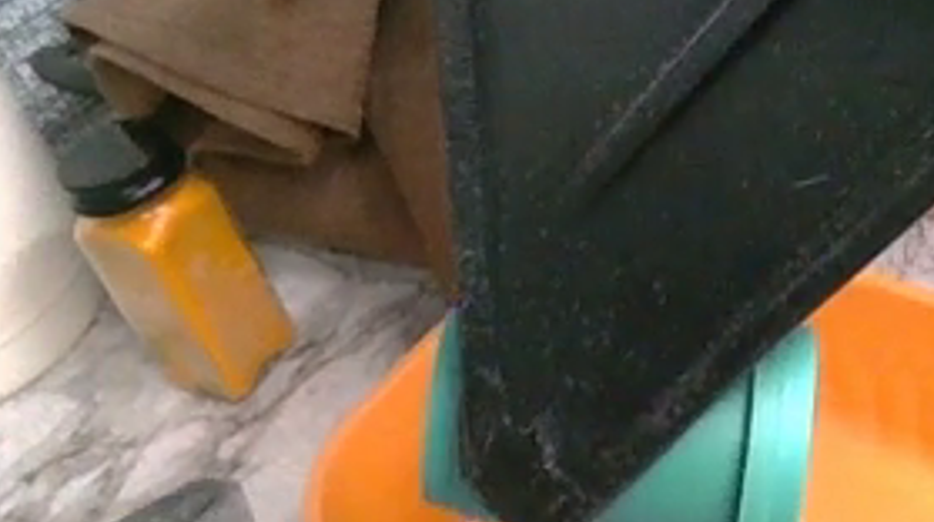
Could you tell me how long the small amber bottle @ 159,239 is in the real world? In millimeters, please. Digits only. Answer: 111
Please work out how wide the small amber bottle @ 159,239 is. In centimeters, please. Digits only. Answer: 5.2
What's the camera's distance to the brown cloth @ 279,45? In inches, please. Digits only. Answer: 17.1
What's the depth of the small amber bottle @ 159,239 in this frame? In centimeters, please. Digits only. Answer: 45.9
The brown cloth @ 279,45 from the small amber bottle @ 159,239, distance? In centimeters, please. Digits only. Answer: 8.3
